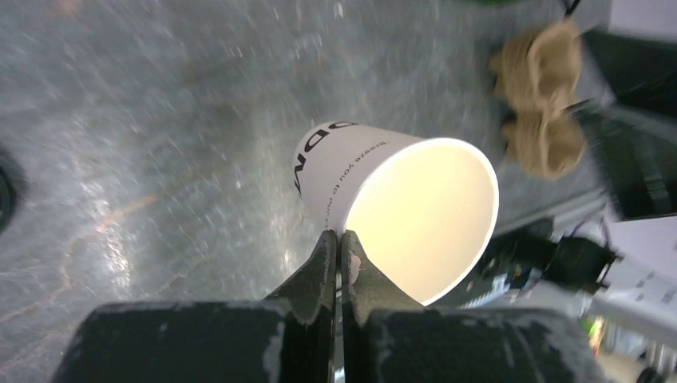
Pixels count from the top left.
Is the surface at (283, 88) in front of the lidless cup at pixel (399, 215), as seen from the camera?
No
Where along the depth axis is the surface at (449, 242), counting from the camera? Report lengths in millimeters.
The camera is 191 mm from the surface at (449, 242).
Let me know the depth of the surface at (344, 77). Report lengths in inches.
15.8 in.
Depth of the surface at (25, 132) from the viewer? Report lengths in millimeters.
It's about 273 mm away.
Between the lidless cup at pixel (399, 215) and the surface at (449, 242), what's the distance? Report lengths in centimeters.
It comes to 3.6 cm.
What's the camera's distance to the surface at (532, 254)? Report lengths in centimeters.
Its depth is about 58.1 cm.
